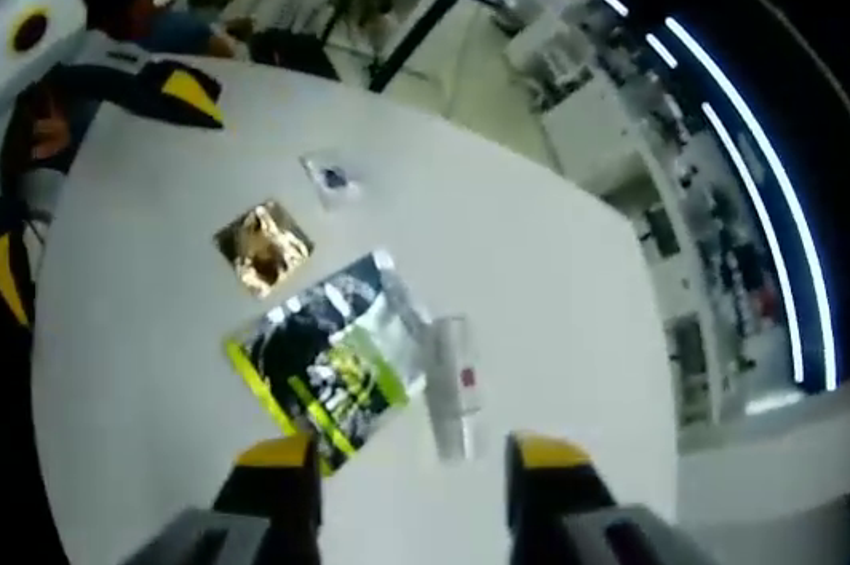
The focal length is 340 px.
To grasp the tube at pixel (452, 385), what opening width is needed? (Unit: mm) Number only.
42
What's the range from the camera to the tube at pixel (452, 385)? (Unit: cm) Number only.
25.9
